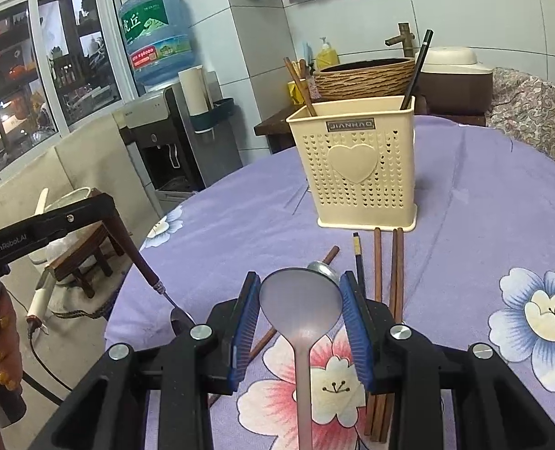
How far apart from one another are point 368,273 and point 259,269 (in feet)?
0.433

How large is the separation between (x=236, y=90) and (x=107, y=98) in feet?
1.986

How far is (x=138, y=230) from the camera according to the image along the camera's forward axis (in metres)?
1.156

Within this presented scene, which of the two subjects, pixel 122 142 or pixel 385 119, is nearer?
pixel 385 119

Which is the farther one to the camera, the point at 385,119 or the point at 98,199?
the point at 385,119

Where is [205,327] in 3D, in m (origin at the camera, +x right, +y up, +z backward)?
(-0.022, -0.032, -0.081)

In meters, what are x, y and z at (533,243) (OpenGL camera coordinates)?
(0.298, -0.028, -0.227)

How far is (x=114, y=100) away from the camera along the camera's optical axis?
103.1 centimetres

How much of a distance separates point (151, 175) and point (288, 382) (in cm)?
114.5

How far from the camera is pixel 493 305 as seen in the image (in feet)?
0.656

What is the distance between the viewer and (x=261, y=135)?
1.005 m

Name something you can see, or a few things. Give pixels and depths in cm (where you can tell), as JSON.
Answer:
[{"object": "small wooden stool", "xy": [78, 253], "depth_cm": 51.6}, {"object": "cream perforated utensil holder", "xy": [359, 170], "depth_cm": 30.1}, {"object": "metal spoon", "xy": [322, 268]}, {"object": "translucent pink spoon", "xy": [302, 306], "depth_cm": 12.1}, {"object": "cloth-draped chair", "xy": [542, 119]}]

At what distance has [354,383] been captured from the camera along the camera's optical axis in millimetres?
198

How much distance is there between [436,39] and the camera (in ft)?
2.705

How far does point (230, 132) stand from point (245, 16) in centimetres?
49.7

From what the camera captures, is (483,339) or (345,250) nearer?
(483,339)

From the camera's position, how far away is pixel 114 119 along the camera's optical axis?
99.0 cm

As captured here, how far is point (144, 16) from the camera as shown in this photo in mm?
717
